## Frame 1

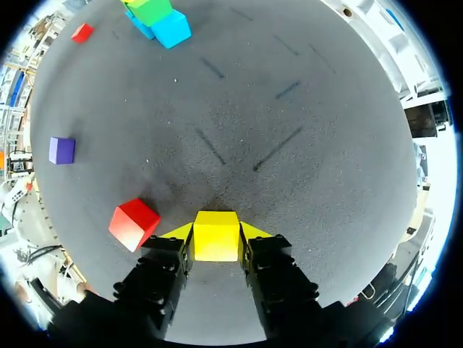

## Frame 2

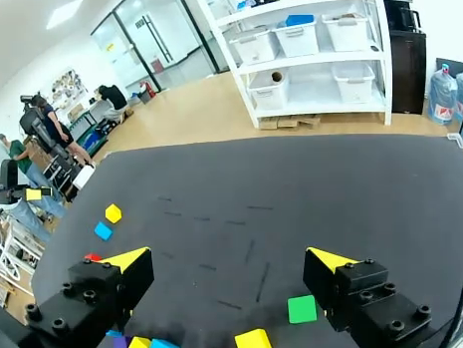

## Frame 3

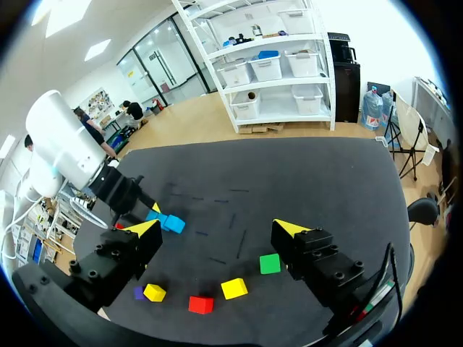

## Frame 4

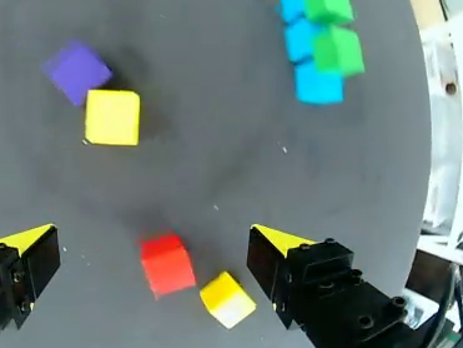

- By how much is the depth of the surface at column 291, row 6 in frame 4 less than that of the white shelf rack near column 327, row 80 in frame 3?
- 72.4 cm.
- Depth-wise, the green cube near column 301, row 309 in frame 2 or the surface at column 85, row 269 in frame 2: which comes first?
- The surface at column 85, row 269 in frame 2.
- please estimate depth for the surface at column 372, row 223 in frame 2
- About 24.2 cm.
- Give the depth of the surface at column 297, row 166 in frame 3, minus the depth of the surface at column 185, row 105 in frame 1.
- 20.9 cm.
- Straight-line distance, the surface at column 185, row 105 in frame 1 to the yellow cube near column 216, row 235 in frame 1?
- About 10.0 cm.
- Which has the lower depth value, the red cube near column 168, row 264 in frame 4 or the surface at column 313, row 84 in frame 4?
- The red cube near column 168, row 264 in frame 4.
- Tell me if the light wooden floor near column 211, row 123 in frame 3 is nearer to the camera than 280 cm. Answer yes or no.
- Yes.
